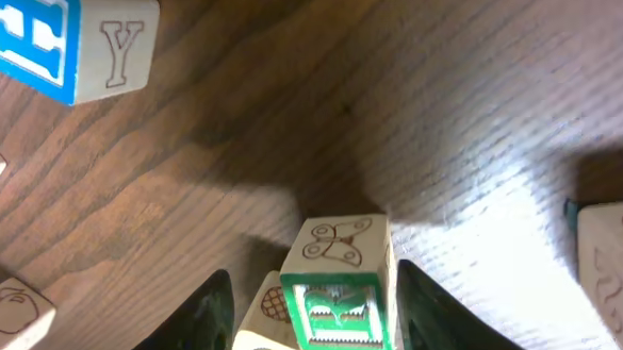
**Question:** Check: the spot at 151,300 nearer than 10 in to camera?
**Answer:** Yes

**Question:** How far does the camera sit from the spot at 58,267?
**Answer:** Approximately 6.6 in

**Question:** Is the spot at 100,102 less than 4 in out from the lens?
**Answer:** No

